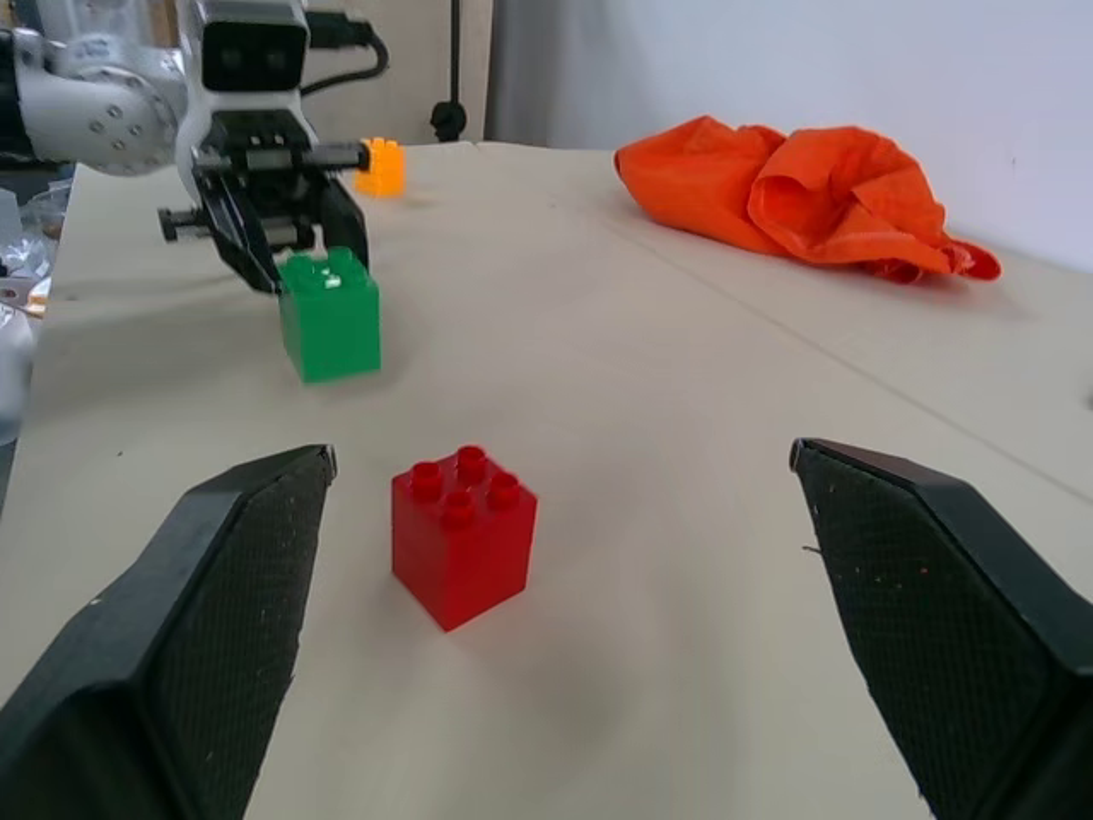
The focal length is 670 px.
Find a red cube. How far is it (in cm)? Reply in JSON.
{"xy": [463, 535], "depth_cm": 18.1}
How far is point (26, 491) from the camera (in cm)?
22.7
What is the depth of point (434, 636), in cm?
19.4
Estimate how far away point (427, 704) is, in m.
0.17
